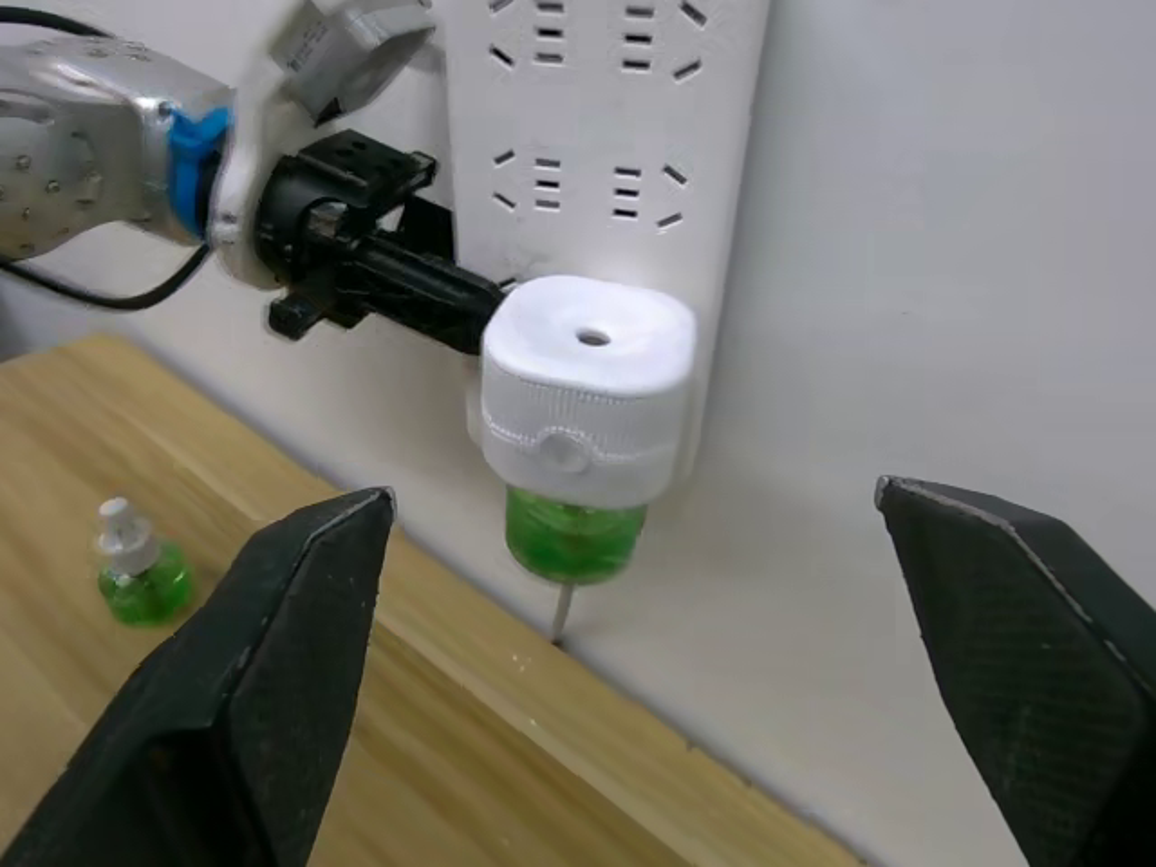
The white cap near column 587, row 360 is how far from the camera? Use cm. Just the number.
18.6

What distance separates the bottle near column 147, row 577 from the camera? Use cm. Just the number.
38.5

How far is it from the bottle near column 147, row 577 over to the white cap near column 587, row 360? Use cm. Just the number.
32.6

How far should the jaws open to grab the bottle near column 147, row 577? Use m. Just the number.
0.041

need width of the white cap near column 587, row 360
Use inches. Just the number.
2.2

